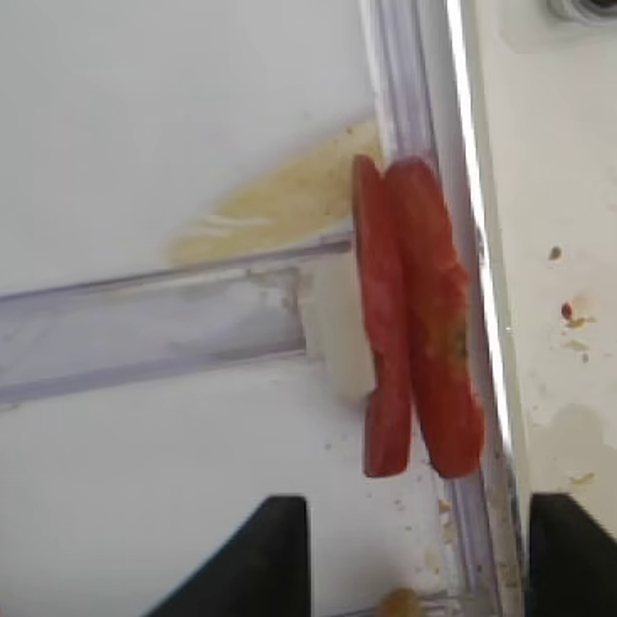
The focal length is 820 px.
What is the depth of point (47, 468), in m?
0.28
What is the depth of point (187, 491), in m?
0.28
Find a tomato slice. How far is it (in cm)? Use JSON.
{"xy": [436, 276], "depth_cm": 21.1}
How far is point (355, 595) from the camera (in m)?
0.30
